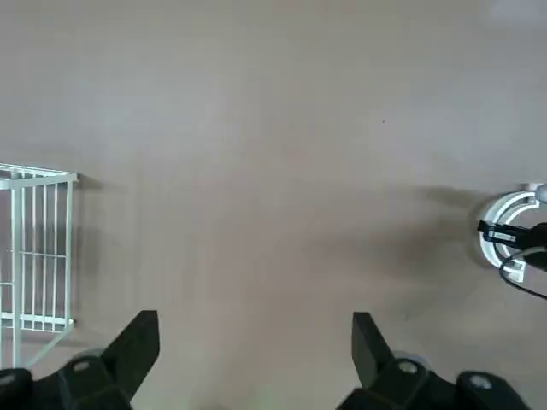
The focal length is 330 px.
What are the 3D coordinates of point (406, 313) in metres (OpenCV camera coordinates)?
(0.268, 0.211, 0.673)

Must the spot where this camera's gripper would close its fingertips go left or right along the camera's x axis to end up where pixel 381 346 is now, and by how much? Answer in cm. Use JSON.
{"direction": "right", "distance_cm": 4.3}

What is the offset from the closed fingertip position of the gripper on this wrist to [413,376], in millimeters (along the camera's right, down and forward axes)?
(47, -4, -65)

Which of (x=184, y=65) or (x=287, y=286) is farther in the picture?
(x=287, y=286)

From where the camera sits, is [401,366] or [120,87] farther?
[120,87]

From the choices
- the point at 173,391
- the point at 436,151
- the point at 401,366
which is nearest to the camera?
the point at 401,366

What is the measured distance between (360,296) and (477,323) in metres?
0.255

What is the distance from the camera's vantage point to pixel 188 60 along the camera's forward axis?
590 mm

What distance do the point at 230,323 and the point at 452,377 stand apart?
483 millimetres

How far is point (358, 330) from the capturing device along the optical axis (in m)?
0.125

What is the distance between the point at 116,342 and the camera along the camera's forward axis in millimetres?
111

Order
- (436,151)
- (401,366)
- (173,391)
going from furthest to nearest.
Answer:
(173,391)
(436,151)
(401,366)

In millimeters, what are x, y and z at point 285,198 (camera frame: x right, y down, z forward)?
(21, -21, 633)

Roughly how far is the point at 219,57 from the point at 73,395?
603 mm

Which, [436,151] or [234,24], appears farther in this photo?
[436,151]

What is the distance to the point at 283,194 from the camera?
0.631 m

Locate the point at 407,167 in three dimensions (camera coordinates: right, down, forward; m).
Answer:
(0.251, -0.080, 0.628)

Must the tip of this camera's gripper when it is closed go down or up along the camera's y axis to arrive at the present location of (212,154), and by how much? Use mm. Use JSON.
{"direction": "up", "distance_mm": 154}

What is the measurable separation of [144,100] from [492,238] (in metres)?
0.689

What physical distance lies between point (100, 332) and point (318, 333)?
1.449 ft

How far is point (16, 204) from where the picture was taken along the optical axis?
0.571 m

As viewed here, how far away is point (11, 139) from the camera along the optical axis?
60.4 centimetres

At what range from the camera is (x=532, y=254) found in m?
0.519

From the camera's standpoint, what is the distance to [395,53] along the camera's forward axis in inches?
23.42

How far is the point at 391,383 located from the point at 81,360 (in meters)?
0.089

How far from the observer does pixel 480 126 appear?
61.9 cm

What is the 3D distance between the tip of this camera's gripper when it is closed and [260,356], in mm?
583
